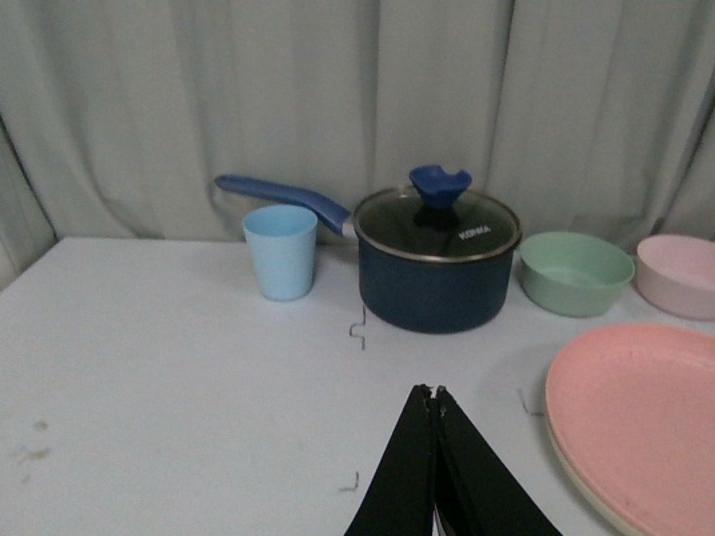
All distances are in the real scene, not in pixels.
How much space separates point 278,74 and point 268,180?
119 mm

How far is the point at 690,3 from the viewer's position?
0.485 m

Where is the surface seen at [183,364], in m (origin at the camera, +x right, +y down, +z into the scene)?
(-0.160, 0.089, 0.491)

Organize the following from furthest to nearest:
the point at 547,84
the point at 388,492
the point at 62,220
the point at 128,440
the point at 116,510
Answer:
the point at 62,220 > the point at 547,84 > the point at 128,440 > the point at 116,510 > the point at 388,492

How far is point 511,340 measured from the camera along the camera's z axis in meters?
0.520

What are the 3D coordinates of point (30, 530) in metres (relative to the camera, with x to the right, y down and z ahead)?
(-0.217, 0.174, 0.352)

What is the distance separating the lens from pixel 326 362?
49.4 centimetres

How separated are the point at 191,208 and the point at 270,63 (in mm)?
203

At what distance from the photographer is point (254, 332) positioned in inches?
20.89

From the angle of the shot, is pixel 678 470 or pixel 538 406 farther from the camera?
pixel 538 406

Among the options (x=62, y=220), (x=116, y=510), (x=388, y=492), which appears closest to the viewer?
(x=388, y=492)

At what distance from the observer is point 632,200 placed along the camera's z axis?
0.604 m

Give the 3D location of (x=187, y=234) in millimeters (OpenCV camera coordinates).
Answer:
(-211, -42, 667)

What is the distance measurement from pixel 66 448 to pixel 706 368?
535 millimetres

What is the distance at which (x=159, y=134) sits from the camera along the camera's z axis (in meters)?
0.585

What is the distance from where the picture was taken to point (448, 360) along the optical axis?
19.47 inches

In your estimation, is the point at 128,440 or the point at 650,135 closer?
the point at 128,440

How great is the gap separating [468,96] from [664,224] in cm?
28.6

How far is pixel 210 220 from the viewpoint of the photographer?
65.2 centimetres

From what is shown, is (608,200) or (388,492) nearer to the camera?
(388,492)

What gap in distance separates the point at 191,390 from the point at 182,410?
0.024 m

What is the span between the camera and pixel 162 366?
490 millimetres

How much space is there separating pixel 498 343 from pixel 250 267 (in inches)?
11.75
